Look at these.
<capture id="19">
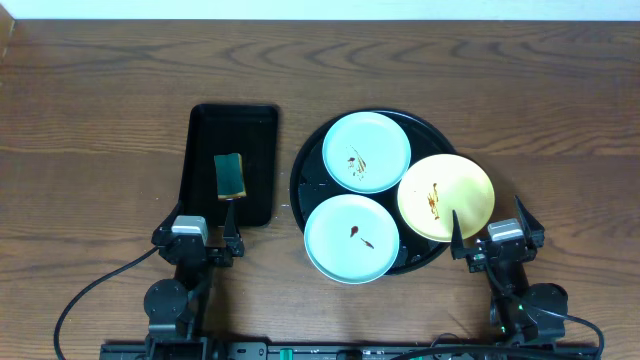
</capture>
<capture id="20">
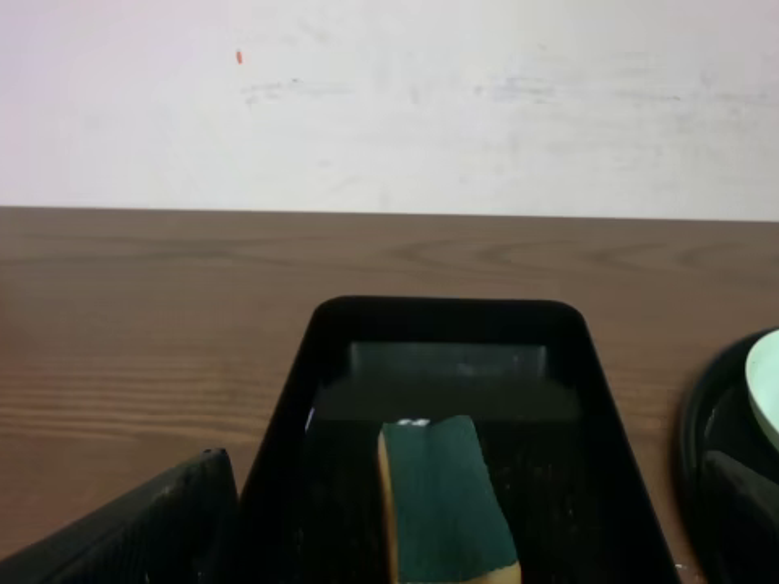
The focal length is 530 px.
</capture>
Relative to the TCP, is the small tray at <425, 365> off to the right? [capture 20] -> no
